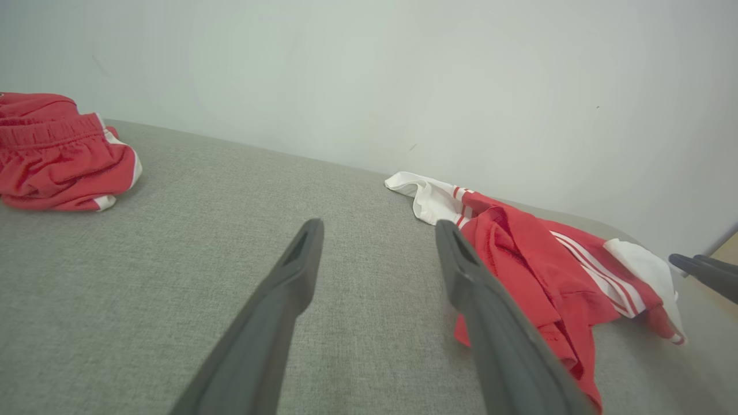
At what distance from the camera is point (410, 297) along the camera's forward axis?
0.758ft

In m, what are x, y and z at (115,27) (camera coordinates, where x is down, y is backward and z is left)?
(-0.323, -0.440, 0.427)

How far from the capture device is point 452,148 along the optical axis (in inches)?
24.84

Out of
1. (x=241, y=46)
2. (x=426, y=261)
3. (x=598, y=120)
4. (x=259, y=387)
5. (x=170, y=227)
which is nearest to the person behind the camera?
(x=259, y=387)

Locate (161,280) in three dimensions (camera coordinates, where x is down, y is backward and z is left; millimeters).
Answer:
(42, -185, 141)

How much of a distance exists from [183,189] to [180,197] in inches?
0.57

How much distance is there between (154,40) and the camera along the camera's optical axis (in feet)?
1.503

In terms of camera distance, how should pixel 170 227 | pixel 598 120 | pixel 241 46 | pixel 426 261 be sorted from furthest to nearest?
pixel 598 120
pixel 241 46
pixel 426 261
pixel 170 227

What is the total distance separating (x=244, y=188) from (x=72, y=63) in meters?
0.489

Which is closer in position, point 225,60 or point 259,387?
point 259,387

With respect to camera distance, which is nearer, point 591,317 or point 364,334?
point 364,334

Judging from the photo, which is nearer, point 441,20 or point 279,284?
point 279,284

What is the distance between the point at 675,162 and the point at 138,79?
1.282 meters

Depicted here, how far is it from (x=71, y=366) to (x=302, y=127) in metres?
0.509

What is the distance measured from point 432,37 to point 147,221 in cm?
53.3

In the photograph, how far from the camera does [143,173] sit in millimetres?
273

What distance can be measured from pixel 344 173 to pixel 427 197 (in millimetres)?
124

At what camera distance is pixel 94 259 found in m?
0.185

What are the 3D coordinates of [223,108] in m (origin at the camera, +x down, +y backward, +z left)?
(-0.215, -0.530, 0.279)

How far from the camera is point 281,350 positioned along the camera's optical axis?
0.070m

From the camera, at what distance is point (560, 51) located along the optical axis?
0.544 m

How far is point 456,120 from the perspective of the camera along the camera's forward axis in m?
0.597

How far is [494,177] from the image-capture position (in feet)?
2.246
